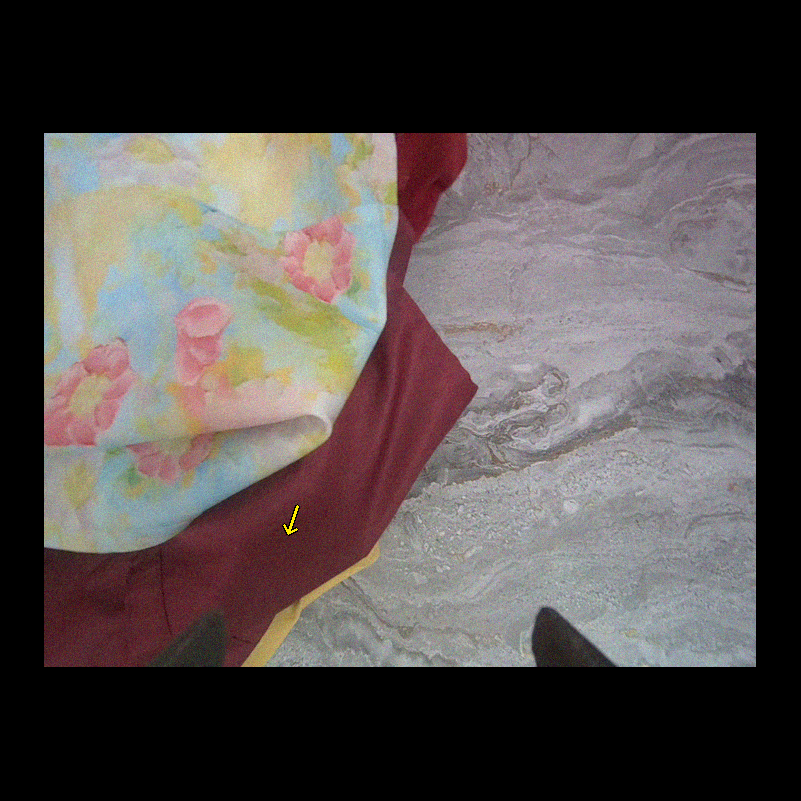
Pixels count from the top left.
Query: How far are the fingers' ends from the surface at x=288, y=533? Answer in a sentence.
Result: Distance from the claw tips to the surface at x=288, y=533 is estimated at 10.2 cm.
